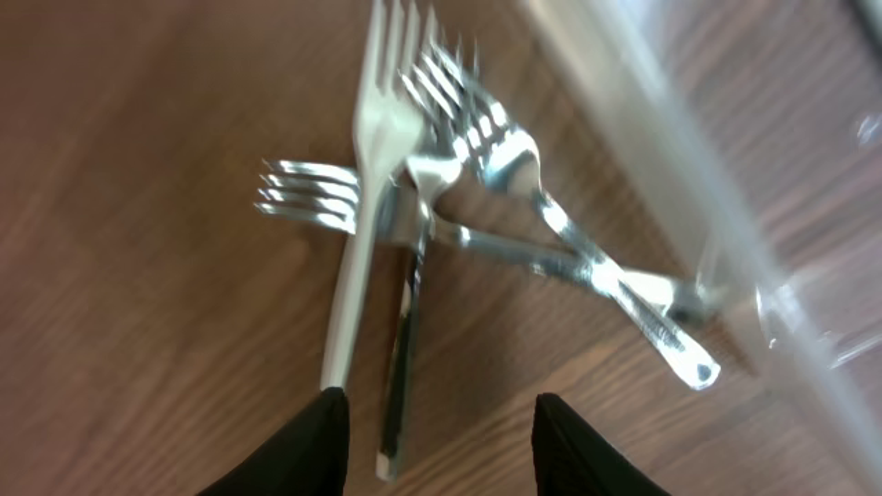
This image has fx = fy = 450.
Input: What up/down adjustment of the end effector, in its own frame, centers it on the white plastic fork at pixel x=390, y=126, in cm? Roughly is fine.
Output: up: 4 cm
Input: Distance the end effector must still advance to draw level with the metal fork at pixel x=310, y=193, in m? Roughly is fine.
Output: 0.11 m
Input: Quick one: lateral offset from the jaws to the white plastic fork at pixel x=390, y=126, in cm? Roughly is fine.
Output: left: 2 cm
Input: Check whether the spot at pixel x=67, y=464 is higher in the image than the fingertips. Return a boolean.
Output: false
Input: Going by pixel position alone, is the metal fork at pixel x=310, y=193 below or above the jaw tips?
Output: above
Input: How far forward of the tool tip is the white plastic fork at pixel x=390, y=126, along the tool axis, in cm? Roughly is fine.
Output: 11 cm
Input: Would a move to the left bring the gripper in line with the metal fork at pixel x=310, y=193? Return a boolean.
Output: true
